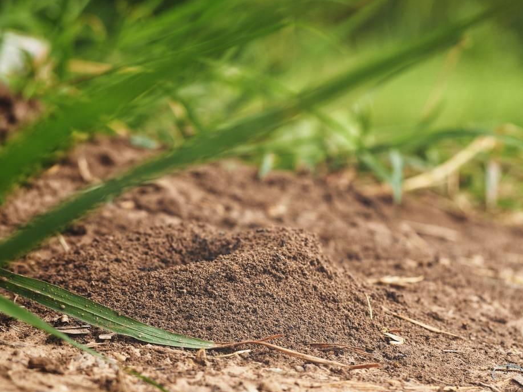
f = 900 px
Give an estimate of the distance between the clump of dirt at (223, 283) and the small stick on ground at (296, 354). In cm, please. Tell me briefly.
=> Estimated: 3.8 centimeters.
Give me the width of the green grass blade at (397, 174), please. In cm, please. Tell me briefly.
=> 0.6 centimeters, roughly.
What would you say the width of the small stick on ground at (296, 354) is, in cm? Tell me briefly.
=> 0.2 centimeters
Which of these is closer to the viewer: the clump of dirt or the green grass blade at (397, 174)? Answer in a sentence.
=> I'd say the clump of dirt.
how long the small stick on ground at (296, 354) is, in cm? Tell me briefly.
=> 5.8 centimeters end to end.
